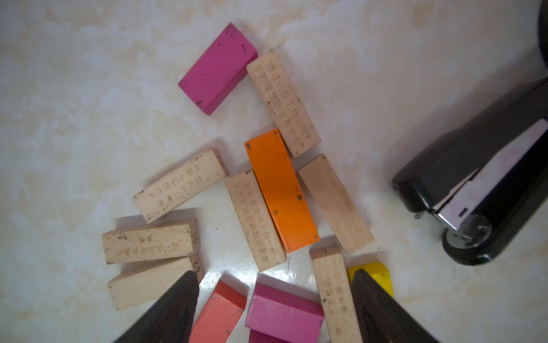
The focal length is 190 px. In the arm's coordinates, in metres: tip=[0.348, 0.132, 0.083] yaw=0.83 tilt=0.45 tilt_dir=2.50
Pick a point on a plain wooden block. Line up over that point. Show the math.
Plain wooden block: at (204, 170)
Where the gripper would land: (276, 239)
Gap right in the image ≈ -0.057 m
Gap up in the image ≈ 0.051 m
Image right, in the arm's axes = (cos(yaw), sin(yaw)) = (cos(0.83), sin(0.83)) = (0.675, 0.738)
Image up, in the arm's axes = (-sin(yaw), cos(yaw)) = (-0.738, 0.675)
Move = gap right · image right + gap up · image up = -0.057 · (0.675, 0.738) + 0.051 · (-0.738, 0.675) = (-0.076, -0.008) m
New position = tip + move = (0.348, 0.132) + (-0.076, -0.008) = (0.272, 0.124) m
Length of the move = √((-0.076)² + (-0.008)²) = 0.076 m
Already lined up (within 0.02 m)? 0.076 ≥ 0.02, so no
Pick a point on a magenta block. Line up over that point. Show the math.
Magenta block: at (217, 72)
Where the gripper would land: (276, 239)
Gap right in the image ≈ -0.045 m
Gap up in the image ≈ 0.120 m
Image right, in the arm's axes = (cos(yaw), sin(yaw)) = (cos(0.83), sin(0.83)) = (0.675, 0.738)
Image up, in the arm's axes = (-sin(yaw), cos(yaw)) = (-0.738, 0.675)
Move = gap right · image right + gap up · image up = -0.045 · (0.675, 0.738) + 0.120 · (-0.738, 0.675) = (-0.119, 0.048) m
New position = tip + move = (0.348, 0.132) + (-0.119, 0.048) = (0.229, 0.180) m
Length of the move = √((-0.119)² + 0.048²) = 0.128 m
Already lined up (within 0.02 m)? 0.128 ≥ 0.02, so no
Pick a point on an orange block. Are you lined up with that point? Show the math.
Orange block: at (265, 148)
Where the gripper would land: (276, 239)
Gap right in the image ≈ -0.008 m
Gap up in the image ≈ 0.067 m
Image right, in the arm's axes = (cos(yaw), sin(yaw)) = (cos(0.83), sin(0.83)) = (0.675, 0.738)
Image up, in the arm's axes = (-sin(yaw), cos(yaw)) = (-0.738, 0.675)
Move = gap right · image right + gap up · image up = -0.008 · (0.675, 0.738) + 0.067 · (-0.738, 0.675) = (-0.055, 0.039) m
New position = tip + move = (0.348, 0.132) + (-0.055, 0.039) = (0.293, 0.171) m
Length of the move = √((-0.055)² + 0.039²) = 0.067 m
Lined up (within 0.02 m)? 0.067 ≥ 0.02, so no
